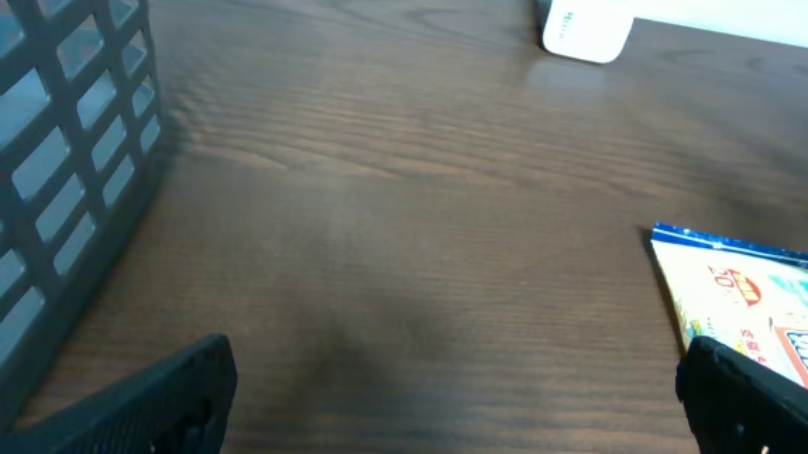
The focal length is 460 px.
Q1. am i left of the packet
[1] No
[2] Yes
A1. 2

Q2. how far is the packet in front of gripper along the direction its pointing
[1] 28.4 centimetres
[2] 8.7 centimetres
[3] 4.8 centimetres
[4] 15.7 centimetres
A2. 4

